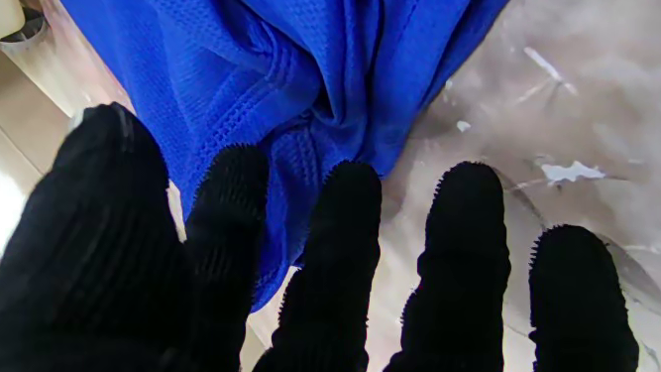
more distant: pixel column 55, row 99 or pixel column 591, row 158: pixel column 55, row 99
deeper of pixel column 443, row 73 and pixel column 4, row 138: pixel column 4, row 138
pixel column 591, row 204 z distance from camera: 13.5 cm
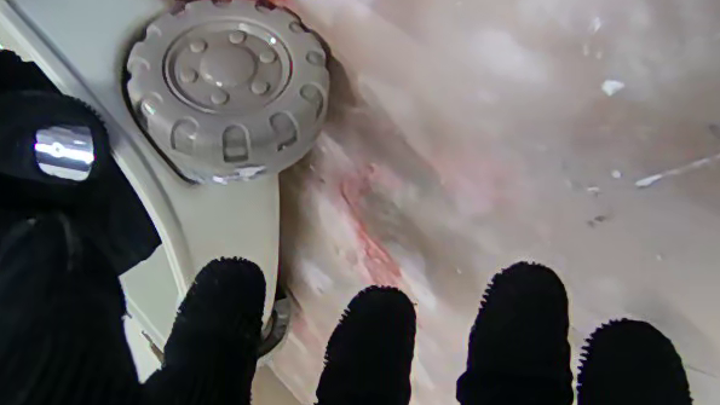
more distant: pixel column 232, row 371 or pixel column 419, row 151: pixel column 419, row 151
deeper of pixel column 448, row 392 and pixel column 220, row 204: pixel column 448, row 392
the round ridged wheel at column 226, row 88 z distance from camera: 17.8 cm
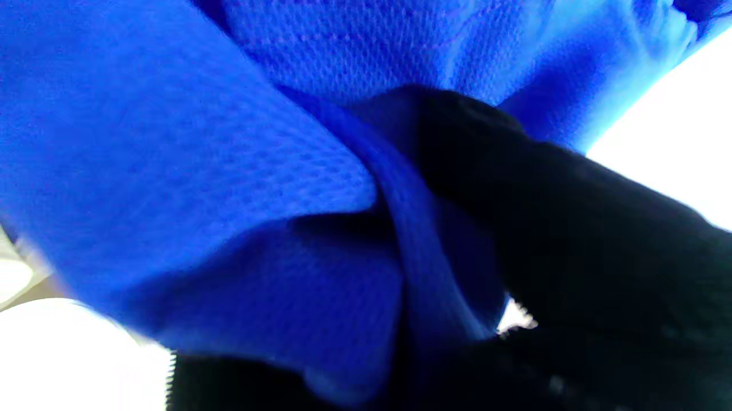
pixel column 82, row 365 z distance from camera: 18.0 cm
